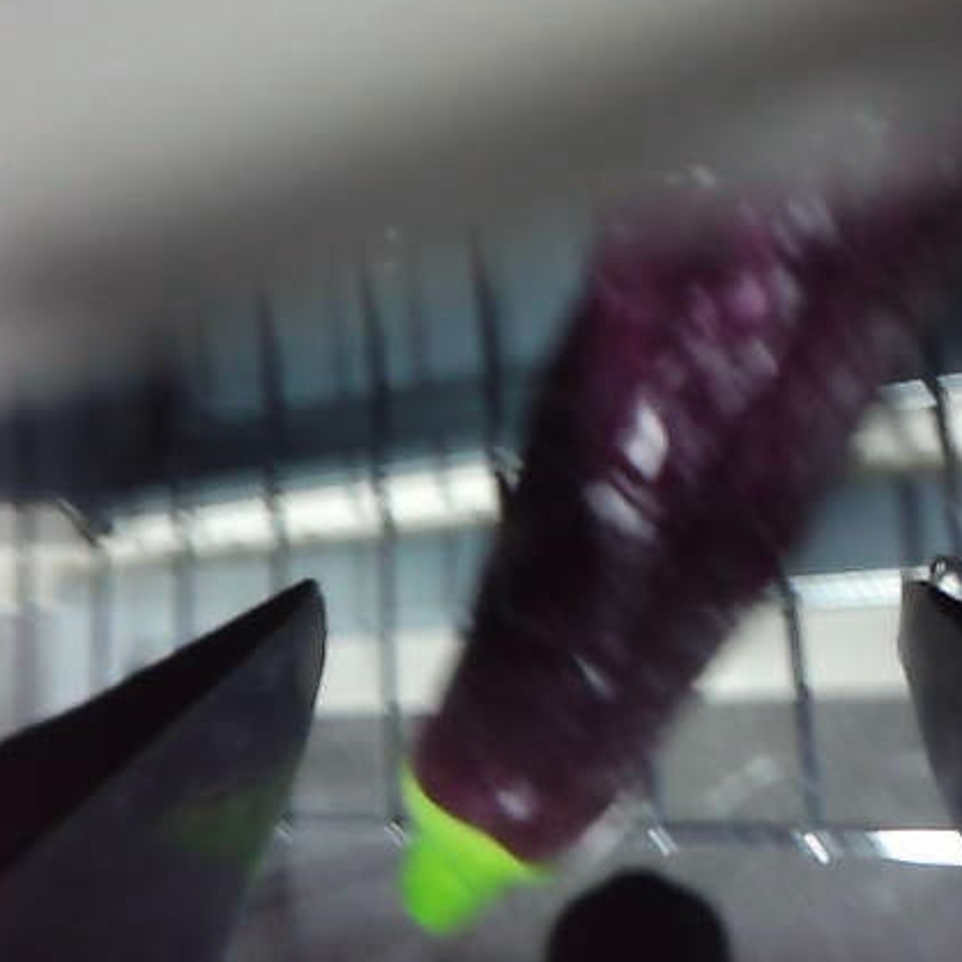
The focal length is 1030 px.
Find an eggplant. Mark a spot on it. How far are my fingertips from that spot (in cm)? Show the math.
Where the fingertips would meet: pixel (622, 606), depth: about 13.4 cm
Eggplant: pixel (739, 327), depth: about 11.0 cm
Ahead = object depth - fingertip depth = 11.0 - 13.4 = -2.4 cm
Right of the fingertips: about 1.2 cm
Down from the fingertips: about -3.4 cm
Distance = sqrt(ahead^2 + right^2 + down^2) = sqrt((-2.4)^2 + 1.2^2 + (-3.4)^2) = 4.3 cm
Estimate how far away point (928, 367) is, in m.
0.16
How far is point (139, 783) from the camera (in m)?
0.08
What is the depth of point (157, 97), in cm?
8.5
